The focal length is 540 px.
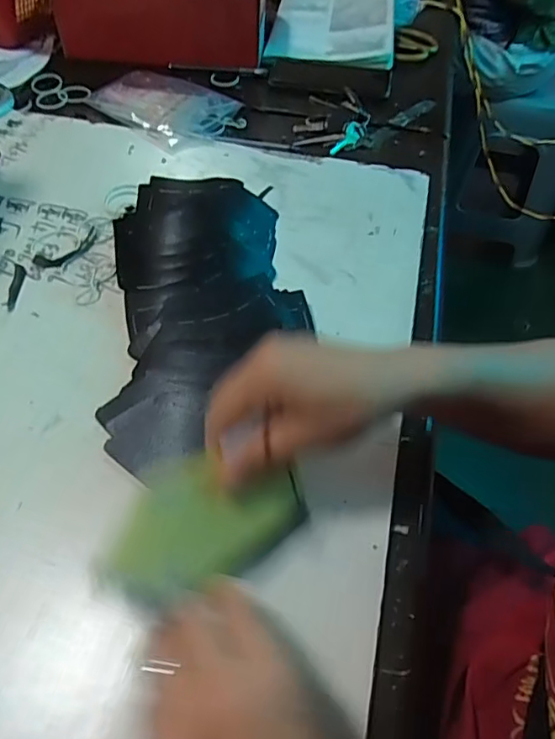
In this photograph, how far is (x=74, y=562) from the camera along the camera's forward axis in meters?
0.338

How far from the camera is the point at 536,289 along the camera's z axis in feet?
4.898

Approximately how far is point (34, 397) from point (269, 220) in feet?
0.924

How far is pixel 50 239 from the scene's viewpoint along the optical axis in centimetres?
53.4

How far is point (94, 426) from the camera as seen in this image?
0.404 meters

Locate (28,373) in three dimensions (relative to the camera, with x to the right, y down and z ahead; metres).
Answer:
(-0.200, 0.003, 0.436)

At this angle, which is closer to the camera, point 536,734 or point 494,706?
point 536,734

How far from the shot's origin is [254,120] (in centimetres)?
68.3

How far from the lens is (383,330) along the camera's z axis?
47.1cm

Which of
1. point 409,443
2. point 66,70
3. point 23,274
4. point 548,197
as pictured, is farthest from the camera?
point 548,197

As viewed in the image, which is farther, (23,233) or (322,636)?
(23,233)

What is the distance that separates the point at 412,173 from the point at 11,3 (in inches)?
23.16

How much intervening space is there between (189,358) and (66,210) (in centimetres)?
26.2

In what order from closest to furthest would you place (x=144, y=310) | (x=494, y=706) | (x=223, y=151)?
1. (x=494, y=706)
2. (x=144, y=310)
3. (x=223, y=151)

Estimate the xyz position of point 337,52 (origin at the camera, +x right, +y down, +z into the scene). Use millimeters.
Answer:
(87, -455, 773)

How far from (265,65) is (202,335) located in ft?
1.713

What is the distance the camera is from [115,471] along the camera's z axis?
0.377m

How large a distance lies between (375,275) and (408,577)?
0.280 m

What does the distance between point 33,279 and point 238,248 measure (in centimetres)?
19.3

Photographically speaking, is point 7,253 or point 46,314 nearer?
point 46,314

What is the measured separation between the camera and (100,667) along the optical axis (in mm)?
304

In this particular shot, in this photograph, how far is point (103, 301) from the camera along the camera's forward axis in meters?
0.485

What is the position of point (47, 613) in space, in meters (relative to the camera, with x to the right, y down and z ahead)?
(-0.138, 0.147, 0.324)
